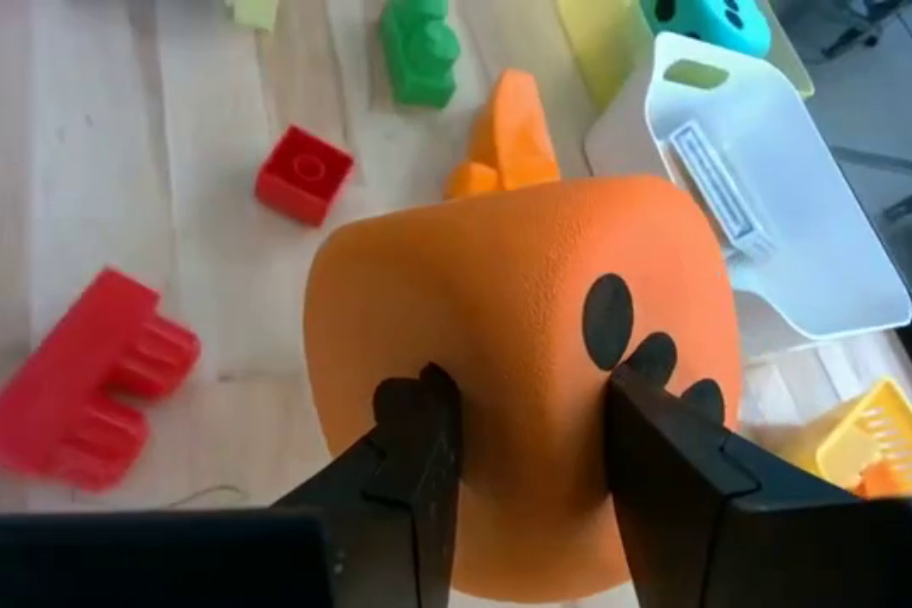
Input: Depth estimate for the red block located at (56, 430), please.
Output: Estimated at 15.6 cm.
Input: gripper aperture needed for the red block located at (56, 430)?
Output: That'd be about 3.9 cm.
